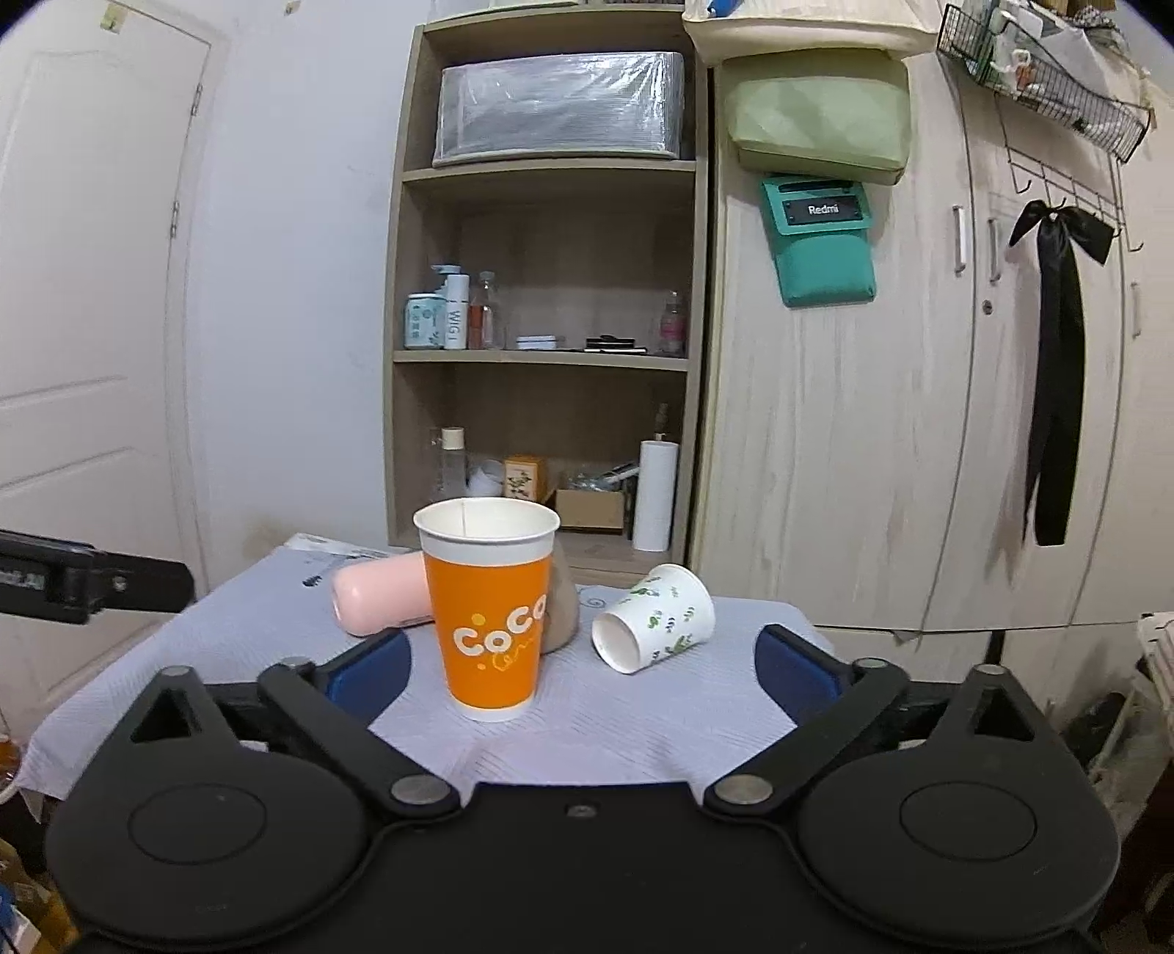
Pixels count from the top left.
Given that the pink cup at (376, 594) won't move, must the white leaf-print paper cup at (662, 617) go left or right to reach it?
left
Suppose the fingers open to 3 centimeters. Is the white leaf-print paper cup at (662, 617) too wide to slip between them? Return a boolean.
true
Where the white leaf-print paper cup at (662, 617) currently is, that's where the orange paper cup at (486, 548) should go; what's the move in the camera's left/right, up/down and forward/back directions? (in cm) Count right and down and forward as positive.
[+11.3, +6.0, +10.9]
